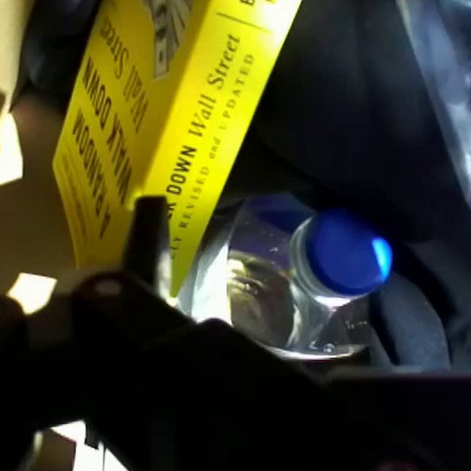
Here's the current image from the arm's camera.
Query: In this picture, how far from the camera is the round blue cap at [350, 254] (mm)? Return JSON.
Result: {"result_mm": 231}
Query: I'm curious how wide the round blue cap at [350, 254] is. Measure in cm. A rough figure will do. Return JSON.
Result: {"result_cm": 3}
